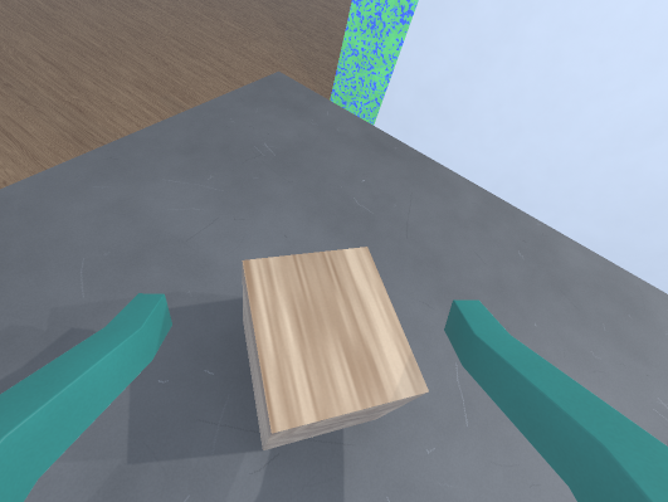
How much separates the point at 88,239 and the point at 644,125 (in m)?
0.59

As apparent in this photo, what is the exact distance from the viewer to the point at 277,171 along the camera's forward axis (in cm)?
21.3

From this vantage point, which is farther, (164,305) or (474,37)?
(474,37)

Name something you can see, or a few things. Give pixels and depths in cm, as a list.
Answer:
- block (323, 345): 9.9 cm

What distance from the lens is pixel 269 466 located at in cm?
11.6

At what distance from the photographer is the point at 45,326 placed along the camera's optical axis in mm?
125

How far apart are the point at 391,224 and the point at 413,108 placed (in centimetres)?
44.1

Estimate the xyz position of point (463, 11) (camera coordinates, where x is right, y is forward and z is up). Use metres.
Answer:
(0.172, 0.462, 0.321)

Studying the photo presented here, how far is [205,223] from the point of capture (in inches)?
6.90

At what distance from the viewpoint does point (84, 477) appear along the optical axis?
3.97 inches

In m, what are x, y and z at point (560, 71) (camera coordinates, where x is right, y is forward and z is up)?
(0.287, 0.444, 0.229)

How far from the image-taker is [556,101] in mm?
464

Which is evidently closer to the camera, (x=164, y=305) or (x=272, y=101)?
(x=164, y=305)

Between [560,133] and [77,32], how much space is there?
6.120 feet

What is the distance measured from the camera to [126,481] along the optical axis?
103 millimetres

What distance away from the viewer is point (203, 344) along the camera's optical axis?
0.447 feet

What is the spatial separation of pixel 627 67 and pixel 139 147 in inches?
20.90
